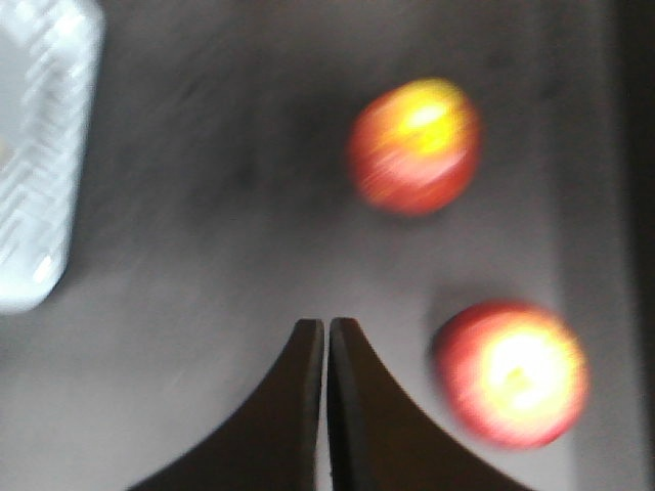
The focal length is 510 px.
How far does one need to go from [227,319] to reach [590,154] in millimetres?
285

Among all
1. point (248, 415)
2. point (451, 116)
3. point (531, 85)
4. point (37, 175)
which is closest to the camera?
point (248, 415)

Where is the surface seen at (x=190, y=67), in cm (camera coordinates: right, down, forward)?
(-10.7, -13.1, 40.6)

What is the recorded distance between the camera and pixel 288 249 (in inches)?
14.57

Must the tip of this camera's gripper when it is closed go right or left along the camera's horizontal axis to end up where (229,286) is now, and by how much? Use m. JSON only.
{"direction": "left", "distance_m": 0.069}

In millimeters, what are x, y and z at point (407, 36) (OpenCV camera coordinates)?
(65, -154, 399)

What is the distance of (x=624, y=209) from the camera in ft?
1.16

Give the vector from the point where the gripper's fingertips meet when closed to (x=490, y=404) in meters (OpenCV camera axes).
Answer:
(0.088, 0.062, 0.151)

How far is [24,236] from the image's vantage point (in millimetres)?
338

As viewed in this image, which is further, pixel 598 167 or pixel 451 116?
pixel 598 167

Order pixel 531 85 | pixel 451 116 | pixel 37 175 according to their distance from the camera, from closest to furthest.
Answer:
pixel 451 116 < pixel 37 175 < pixel 531 85

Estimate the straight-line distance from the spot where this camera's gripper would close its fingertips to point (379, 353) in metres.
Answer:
0.24

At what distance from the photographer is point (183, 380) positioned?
0.36 metres

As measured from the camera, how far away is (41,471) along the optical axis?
350mm

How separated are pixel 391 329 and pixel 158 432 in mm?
175

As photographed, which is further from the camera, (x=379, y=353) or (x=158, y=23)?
(x=158, y=23)

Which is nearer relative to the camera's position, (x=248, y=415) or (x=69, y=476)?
(x=248, y=415)

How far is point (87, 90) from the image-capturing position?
375 mm

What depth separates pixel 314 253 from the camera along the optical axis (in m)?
0.37

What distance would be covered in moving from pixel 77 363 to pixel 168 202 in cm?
13.2

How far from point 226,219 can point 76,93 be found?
13.8 centimetres

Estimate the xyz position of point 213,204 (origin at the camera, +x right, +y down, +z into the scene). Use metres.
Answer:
(-0.084, -0.021, 0.383)

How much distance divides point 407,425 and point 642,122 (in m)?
0.36

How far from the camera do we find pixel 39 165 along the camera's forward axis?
0.35 metres

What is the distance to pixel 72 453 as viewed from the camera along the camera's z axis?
1.155ft

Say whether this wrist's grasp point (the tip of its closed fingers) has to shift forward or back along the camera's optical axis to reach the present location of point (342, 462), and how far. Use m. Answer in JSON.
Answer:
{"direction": "back", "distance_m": 0.035}

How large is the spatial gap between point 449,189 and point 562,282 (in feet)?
0.38
